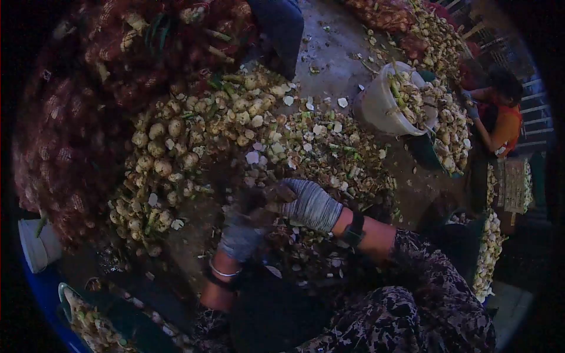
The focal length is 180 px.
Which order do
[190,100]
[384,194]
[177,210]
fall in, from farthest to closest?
[384,194], [177,210], [190,100]

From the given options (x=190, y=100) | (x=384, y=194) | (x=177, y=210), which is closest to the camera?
(x=190, y=100)

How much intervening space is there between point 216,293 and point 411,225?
2.859ft

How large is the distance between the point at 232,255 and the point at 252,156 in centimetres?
36.0

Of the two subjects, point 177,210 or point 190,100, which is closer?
point 190,100

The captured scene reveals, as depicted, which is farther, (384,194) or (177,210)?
(384,194)

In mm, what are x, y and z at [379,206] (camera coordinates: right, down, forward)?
(380, 104, 643)

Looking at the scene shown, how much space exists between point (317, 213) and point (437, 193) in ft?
3.154

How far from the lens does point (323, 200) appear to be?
0.298m

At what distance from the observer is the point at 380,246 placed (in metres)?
0.259

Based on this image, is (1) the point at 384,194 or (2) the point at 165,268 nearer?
(2) the point at 165,268

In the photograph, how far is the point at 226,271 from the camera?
0.287 metres

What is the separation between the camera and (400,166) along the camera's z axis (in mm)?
705

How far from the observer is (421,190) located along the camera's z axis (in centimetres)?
71.6

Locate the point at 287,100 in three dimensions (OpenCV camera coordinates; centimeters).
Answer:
(1.5, -28.6, 60.8)

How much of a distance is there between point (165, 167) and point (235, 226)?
29.3 centimetres

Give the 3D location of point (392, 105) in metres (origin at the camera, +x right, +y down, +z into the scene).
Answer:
(0.317, -0.215, 0.424)

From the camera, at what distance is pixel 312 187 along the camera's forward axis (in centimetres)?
30.9

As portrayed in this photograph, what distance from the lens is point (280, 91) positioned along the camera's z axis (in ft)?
1.868

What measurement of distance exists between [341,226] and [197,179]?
0.459m

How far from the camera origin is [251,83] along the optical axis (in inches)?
19.81

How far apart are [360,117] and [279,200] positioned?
0.497 metres

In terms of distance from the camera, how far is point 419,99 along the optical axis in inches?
16.52
